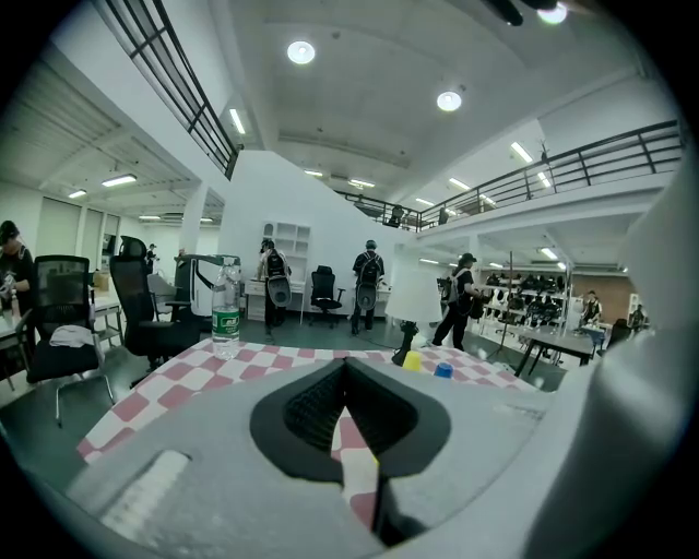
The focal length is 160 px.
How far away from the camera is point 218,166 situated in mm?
2845

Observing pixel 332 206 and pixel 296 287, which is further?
pixel 332 206

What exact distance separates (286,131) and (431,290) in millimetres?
7406

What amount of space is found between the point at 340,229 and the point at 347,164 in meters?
4.901

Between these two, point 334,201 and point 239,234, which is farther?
point 334,201

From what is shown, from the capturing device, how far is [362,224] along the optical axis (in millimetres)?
3713

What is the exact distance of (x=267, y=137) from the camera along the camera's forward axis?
4142mm

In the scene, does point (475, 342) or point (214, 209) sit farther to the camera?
point (214, 209)

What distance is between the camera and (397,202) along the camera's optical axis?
7.524 m

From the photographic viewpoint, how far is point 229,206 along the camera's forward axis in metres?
3.021

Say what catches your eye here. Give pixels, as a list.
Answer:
- dark railing (590, 164)

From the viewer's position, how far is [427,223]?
5852mm

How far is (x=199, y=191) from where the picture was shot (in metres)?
2.114

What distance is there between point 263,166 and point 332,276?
2.935 m

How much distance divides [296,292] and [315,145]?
5.909 metres

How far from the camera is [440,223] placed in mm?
5139

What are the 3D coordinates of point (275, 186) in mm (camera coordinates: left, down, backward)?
(1463, -1951, -3165)

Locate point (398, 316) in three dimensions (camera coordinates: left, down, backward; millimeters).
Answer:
(-185, 135, -542)
